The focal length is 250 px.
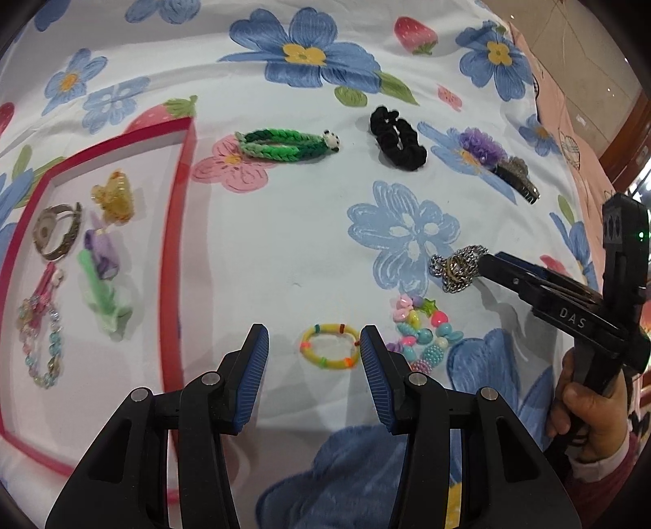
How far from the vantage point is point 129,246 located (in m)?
0.147

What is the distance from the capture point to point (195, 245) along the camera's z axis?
6.05 inches

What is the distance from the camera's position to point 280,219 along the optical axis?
174 mm

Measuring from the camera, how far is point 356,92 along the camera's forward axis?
28.9 cm

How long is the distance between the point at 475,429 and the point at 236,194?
19.7cm

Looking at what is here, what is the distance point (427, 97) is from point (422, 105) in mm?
56

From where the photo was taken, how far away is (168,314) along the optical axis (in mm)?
113

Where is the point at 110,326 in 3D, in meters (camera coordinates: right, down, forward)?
(-0.120, 0.034, 0.109)

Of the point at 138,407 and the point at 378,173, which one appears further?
the point at 378,173

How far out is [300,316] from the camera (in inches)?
5.60

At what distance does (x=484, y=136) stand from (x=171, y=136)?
41.7cm

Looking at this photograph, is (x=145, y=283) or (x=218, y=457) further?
(x=145, y=283)

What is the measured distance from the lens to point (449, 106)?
376 mm

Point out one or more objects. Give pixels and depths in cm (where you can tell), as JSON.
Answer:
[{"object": "beaded chain", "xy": [41, 337]}, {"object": "purple-green clip", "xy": [100, 287], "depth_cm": 11.4}, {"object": "black scrunchie", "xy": [396, 138], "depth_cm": 22.1}, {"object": "colourful bead bracelet", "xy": [423, 333]}, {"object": "green braided clip", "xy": [284, 144], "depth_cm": 20.6}, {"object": "red-rimmed tray", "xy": [174, 227], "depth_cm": 14.0}]

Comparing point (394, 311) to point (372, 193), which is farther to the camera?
point (372, 193)

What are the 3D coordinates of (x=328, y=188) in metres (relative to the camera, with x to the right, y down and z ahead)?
(0.012, -0.064, 0.195)

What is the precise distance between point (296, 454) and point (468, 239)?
0.216m

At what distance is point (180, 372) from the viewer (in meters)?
0.111
